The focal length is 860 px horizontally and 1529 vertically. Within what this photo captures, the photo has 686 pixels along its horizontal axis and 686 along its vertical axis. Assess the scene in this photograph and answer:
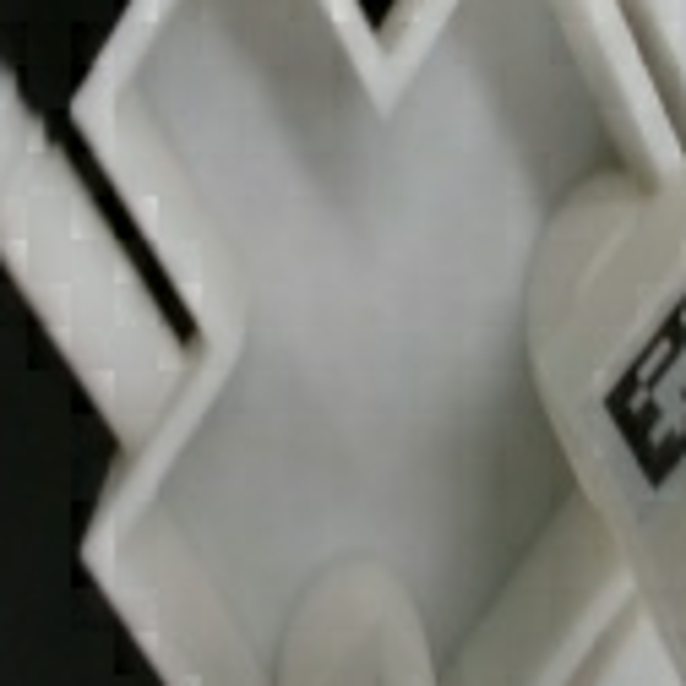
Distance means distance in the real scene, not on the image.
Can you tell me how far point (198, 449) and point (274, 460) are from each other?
1.5cm

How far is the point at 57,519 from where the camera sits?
0.585 feet

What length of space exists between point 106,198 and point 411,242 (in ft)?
0.19

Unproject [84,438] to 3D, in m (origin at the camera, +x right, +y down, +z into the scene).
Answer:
(-0.052, 0.011, 0.176)

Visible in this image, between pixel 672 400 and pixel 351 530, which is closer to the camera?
pixel 672 400

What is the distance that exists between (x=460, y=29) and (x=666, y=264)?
0.169 ft

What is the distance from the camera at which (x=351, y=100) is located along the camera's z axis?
0.549 feet

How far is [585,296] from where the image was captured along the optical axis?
0.15m

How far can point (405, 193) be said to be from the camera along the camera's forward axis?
6.71 inches

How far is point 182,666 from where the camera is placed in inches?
6.12

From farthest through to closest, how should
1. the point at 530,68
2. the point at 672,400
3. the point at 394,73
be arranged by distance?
the point at 530,68 → the point at 394,73 → the point at 672,400

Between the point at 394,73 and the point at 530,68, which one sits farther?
the point at 530,68

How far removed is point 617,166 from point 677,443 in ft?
0.22

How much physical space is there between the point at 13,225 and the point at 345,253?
0.06 metres

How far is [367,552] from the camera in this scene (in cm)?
18.2

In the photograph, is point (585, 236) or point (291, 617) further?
point (291, 617)

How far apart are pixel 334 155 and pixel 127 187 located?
4.4cm

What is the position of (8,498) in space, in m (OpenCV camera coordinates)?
(-0.067, 0.018, 0.177)

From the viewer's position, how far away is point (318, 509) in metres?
0.18

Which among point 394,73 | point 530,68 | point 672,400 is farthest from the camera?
point 530,68

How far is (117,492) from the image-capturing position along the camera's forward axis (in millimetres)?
150

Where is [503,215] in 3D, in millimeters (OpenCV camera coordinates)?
(32, -15, 172)

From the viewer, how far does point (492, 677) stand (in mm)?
172
